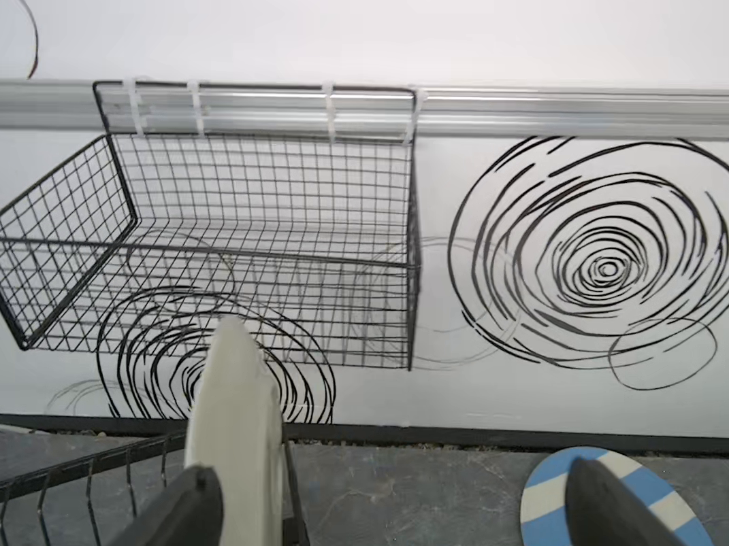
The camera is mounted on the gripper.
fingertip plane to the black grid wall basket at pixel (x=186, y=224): 34.2 centimeters
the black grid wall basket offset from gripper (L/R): left 20.9 centimeters
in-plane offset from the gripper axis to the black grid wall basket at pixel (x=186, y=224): left 20.9 centimeters / down 11.3 centimeters
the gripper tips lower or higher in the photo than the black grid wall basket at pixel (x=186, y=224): lower
